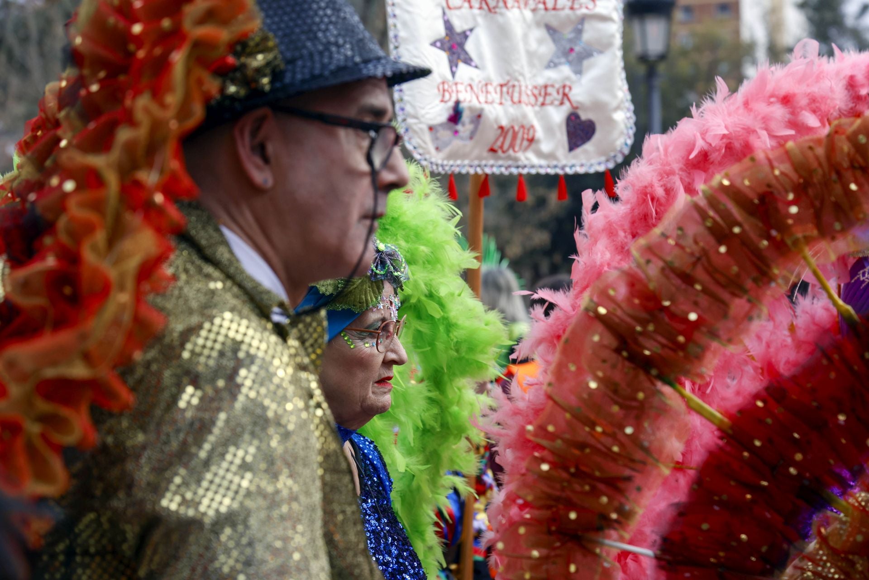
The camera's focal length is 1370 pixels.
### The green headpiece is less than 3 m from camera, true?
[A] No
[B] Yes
[B]

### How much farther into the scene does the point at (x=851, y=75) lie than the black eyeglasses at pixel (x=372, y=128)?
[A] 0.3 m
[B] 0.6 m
[A]

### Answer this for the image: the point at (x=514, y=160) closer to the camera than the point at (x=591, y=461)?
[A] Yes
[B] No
[B]

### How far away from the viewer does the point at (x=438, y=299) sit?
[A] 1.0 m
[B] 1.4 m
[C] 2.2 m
[C]

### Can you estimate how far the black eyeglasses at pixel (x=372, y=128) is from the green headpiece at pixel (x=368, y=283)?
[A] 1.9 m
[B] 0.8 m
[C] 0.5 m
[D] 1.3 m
[C]

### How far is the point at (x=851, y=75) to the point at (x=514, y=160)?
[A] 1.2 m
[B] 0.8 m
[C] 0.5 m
[B]

